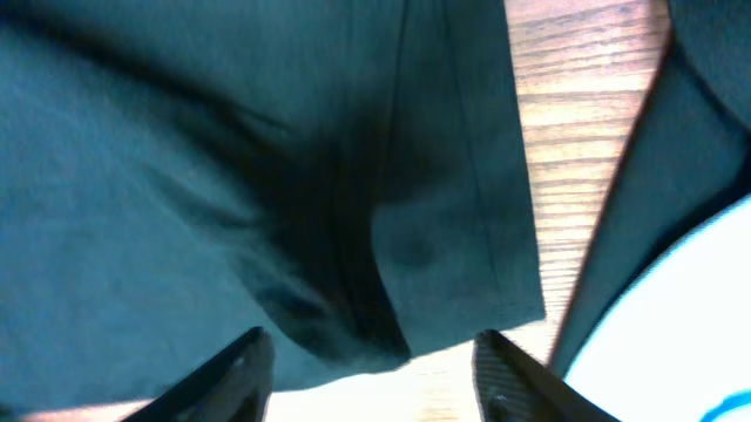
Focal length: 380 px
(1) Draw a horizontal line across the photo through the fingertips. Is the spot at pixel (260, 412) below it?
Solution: Yes.
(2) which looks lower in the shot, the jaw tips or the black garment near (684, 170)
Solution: The jaw tips.
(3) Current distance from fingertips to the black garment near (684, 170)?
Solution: 13.2cm.
